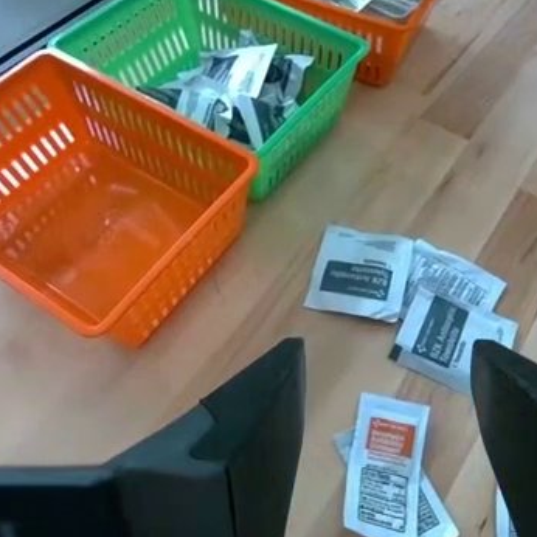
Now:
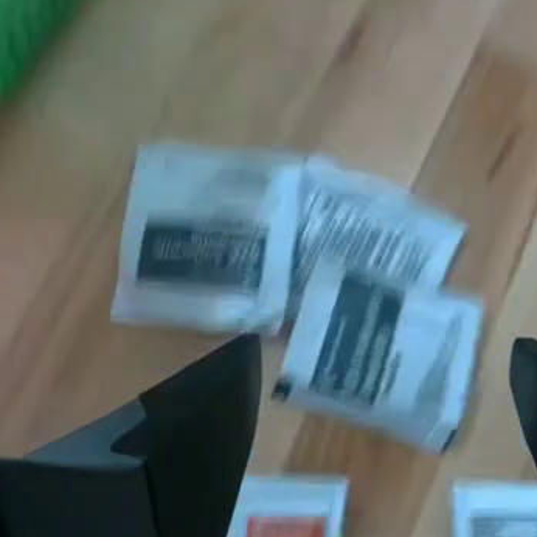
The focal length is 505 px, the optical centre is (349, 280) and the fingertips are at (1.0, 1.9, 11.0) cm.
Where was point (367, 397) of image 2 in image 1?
[445, 362]
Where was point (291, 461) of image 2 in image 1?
[399, 393]
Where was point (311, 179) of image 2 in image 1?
[417, 250]
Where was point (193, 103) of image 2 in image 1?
[357, 208]
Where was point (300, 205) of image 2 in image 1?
[411, 261]
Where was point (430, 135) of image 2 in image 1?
[487, 236]
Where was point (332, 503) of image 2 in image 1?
[421, 419]
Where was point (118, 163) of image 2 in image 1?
[315, 233]
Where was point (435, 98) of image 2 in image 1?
[490, 217]
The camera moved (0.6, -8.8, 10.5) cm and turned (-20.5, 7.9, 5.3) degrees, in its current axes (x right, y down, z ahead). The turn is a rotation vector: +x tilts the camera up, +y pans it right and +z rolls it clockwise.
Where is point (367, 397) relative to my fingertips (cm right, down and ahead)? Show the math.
Same point in image 1: (445, 362)
Lens distortion: small
Without the rotation = (445, 362) rotated by (20.5, -7.9, -5.3) degrees = (373, 173)
Parallax in y = 173 − 397 = -224 px
Pixels from centre = 173 − 280 = -107 px
Depth = (focal length × move down − pixels from centre × move ahead) / parallax = (505 × (-8.8) − (-107) × 10.5) / (-224) = (-4444 − (-1123.5)) / (-224) = -3320.5 / (-224) = 14.8 cm
Right of the camera = (x − centre x) × depth / focal length = (367 − 349) × 14.8 / 505 = 0.5 cm
Down from the camera = (y − centre y) × depth / focal length = (397 − 280) × 14.8 / 505 = 3.4 cm
Offset = (right, down, depth) − fingertips = (0.5, 3.4, 14.8) − (1.0, 1.9, 11.0) = (-0.5, 1.5, 3.8) cm
Would the fingertips close on that exact spot? no
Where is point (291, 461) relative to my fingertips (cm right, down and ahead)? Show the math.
Same point in image 1: (399, 393)
Lens distortion: small
Without the rotation = (399, 393) rotated by (20.5, -7.9, -5.3) degrees = (330, 208)
Parallax in y = 208 − 461 = -253 px
Pixels from centre = 208 − 280 = -72 px
Depth = (focal length × move down − pixels from centre × move ahead) / parallax = (505 × (-8.8) − (-72) × 10.5) / (-253) = (-4444 − (-756)) / (-253) = -3688 / (-253) = 14.6 cm
Right of the camera = (x − centre x) × depth / focal length = (291 − 349) × 14.6 / 505 = -1.7 cm
Down from the camera = (y − centre y) × depth / focal length = (461 − 280) × 14.6 / 505 = 5.2 cm
Offset = (right, down, depth) − fingertips = (-1.7, 5.2, 14.6) − (1.0, 1.9, 11.0) = (-2.7, 3.3, 3.6) cm
Would the fingertips close on that exact spot? no
